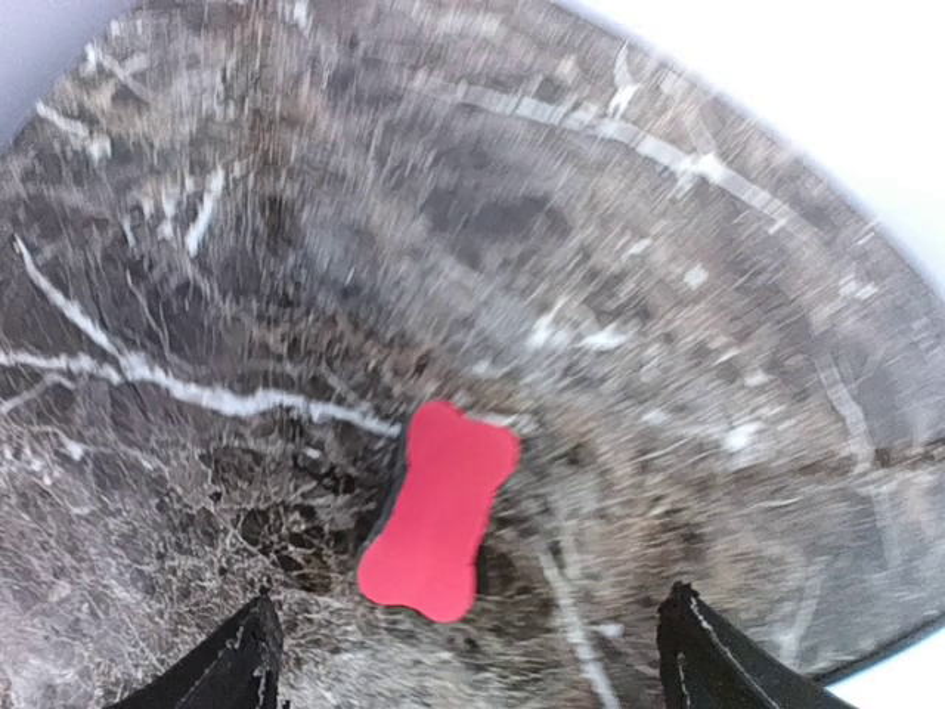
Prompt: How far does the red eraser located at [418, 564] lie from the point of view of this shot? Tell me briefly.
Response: The depth is 16 centimetres.

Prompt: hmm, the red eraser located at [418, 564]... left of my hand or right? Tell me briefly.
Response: Pretty sure it's left.

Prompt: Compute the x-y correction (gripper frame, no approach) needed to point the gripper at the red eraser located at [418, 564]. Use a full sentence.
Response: Move the gripper 2 centimetres to the left and 4 centimetres down.

